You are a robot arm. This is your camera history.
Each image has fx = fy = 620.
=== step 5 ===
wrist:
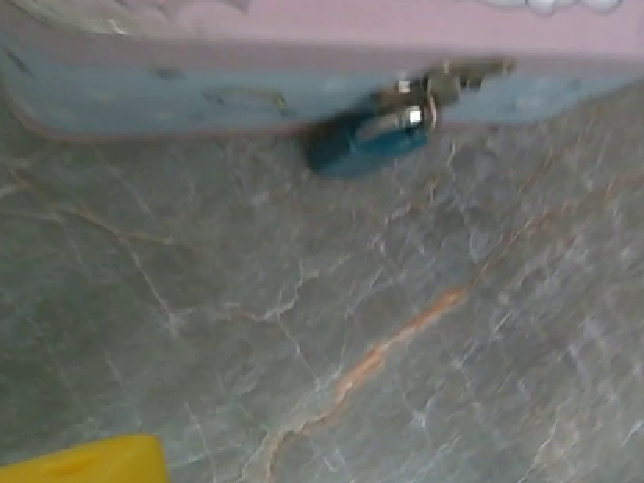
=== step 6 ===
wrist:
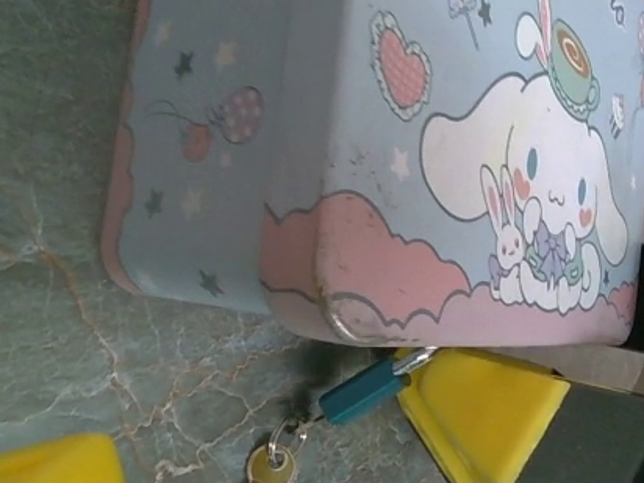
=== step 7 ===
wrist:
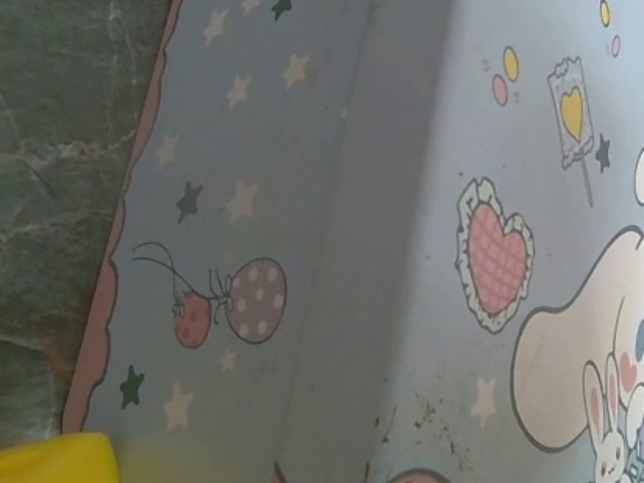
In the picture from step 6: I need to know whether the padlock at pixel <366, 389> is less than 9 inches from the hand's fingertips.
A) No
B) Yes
B)

